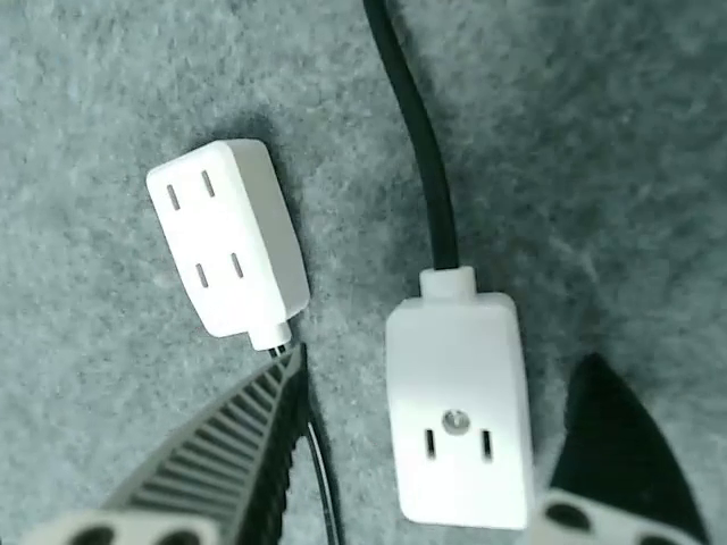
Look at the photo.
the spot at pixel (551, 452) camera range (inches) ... 5.5
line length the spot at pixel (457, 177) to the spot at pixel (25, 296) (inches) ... 7.5
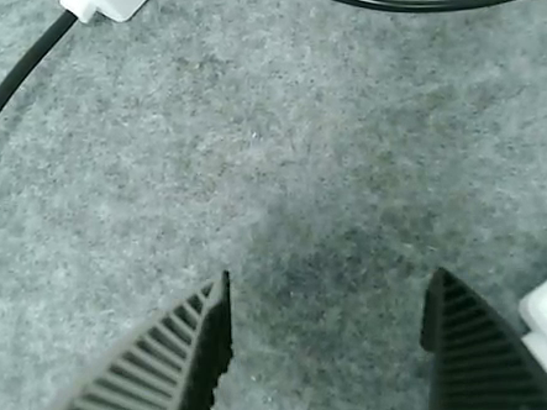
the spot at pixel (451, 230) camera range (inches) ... 6.1
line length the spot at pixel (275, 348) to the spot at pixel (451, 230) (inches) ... 2.3
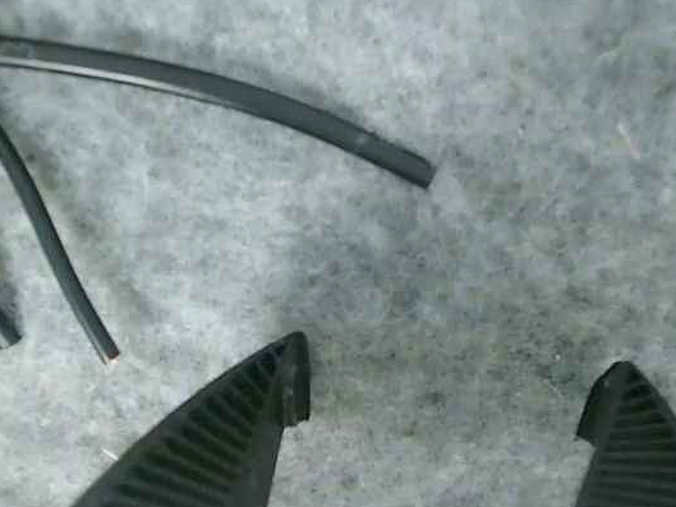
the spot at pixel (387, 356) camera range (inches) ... 4.8
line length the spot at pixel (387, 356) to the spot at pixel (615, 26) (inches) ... 3.1
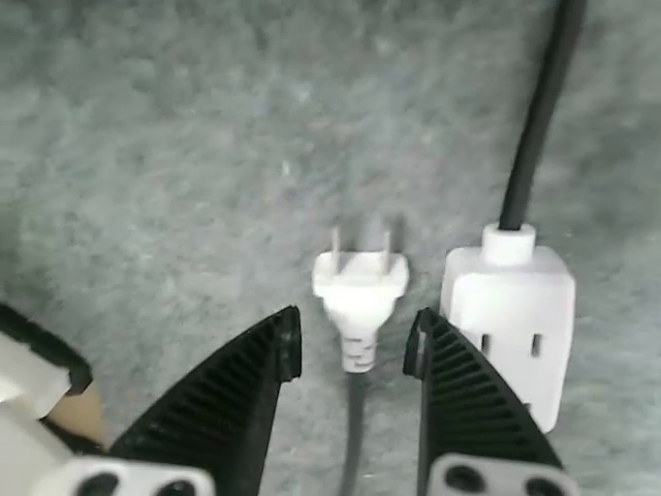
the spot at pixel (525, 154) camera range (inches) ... 4.2
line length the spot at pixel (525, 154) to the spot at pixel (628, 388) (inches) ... 3.3
